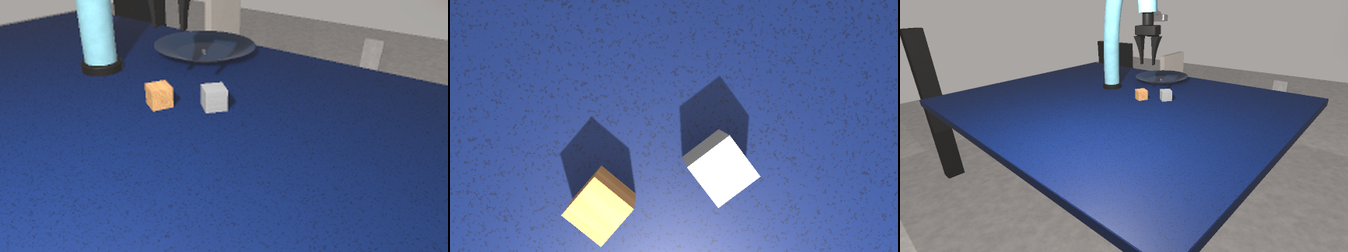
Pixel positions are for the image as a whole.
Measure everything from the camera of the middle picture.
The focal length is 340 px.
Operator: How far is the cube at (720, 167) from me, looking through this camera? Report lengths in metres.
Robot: 0.259 m
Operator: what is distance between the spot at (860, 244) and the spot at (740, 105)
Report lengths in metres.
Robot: 0.167 m
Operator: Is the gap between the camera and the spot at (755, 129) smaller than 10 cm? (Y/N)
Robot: N
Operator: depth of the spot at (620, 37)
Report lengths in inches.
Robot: 11.1 in
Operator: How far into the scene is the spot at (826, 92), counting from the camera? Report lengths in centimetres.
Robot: 30.0 cm
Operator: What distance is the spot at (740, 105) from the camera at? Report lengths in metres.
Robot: 0.295 m
